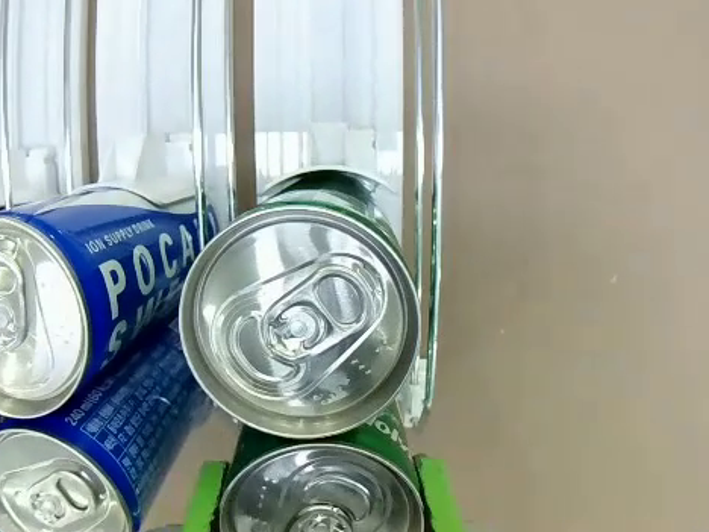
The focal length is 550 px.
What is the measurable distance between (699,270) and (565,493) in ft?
0.48

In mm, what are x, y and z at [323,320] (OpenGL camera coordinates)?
(-6, -11, -113)

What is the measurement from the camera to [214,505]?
0.11 metres

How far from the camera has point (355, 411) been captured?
11.7 cm

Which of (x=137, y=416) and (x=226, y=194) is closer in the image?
(x=137, y=416)

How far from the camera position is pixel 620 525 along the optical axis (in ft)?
0.95

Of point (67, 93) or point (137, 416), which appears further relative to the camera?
point (67, 93)

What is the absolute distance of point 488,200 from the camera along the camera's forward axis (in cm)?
24.9

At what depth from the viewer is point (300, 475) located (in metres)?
0.11

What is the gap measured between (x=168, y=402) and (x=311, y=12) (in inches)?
6.69

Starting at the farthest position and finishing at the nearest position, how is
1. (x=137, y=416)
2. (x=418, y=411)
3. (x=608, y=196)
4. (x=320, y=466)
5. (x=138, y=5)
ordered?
(x=418, y=411) → (x=608, y=196) → (x=138, y=5) → (x=137, y=416) → (x=320, y=466)

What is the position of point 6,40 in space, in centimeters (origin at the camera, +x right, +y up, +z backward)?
(-17.2, 11.8, -22.3)

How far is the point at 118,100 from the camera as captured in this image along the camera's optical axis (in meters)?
0.23

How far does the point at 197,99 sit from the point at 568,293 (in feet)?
0.64

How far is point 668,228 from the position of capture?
250mm

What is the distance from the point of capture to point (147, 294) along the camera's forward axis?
15.1 centimetres

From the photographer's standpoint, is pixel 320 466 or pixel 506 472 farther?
pixel 506 472

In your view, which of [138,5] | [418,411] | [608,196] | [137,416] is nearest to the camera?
[137,416]

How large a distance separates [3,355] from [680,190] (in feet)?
0.95

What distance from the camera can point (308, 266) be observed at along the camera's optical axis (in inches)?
4.41

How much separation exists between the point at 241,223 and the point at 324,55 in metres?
0.14

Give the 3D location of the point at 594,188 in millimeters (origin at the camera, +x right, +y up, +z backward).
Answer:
(115, 39, -247)

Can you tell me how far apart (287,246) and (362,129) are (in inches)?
5.35
